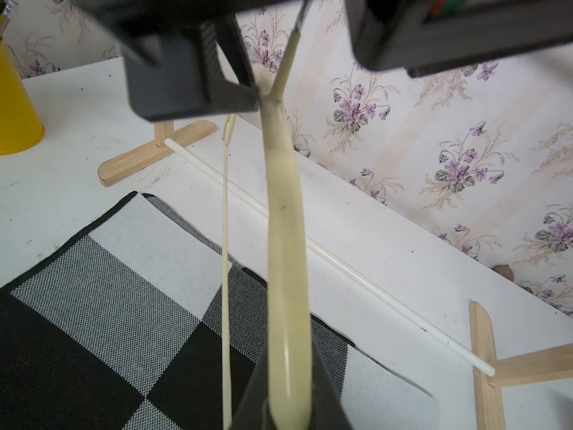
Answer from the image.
Query: What is the distance between the camera and the spot at pixel x=418, y=111? (Unit: millimeters)
Result: 442 mm
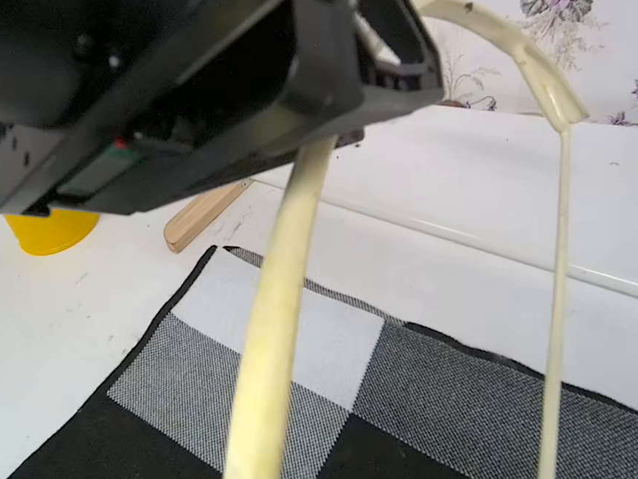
Query: What is the distance between the camera and the spot at pixel x=436, y=331? (Unit: millimeters)
Result: 366 mm
